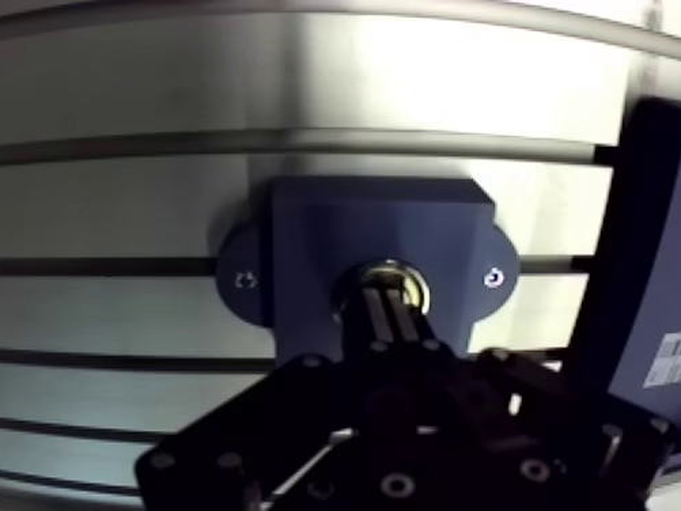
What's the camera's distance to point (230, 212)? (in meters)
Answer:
0.189 meters
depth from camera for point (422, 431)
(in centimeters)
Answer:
10.6 centimeters
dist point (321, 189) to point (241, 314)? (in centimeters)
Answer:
6.0 centimeters
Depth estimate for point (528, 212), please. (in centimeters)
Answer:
19.9 centimeters
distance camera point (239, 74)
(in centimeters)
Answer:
16.5 centimeters
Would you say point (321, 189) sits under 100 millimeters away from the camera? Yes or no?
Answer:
no
